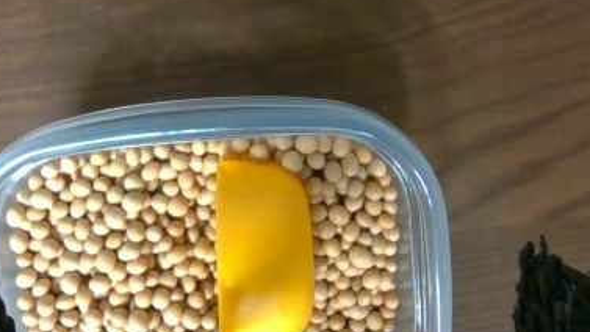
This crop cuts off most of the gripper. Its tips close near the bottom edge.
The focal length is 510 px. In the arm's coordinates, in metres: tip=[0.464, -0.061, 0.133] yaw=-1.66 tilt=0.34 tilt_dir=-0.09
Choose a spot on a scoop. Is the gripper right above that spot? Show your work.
Scoop: at (263, 218)
Spot straight below the gripper: (247, 221)
Offset right in the image ≈ 0.005 m
Offset up in the image ≈ 0.000 m
Image right, in the arm's axes = (cos(yaw), sin(yaw)) = (cos(-1.66), sin(-1.66)) = (-0.089, -0.996)
Image up, in the arm's axes = (-sin(yaw), cos(yaw)) = (0.996, -0.089)
Move = offset right * image right + offset up * image up = 0.005 * (-0.089, -0.996) + 0.000 * (0.996, -0.089) = (0.000, -0.005) m
Goal = tip + move = (0.464, -0.061) + (0.000, -0.005) = (0.464, -0.066) m
Length of the move = sqrt(0.000^2 + (-0.005)^2) = 0.005 m
Lined up (within 0.02 m)? 0.005 < 0.02, so yes
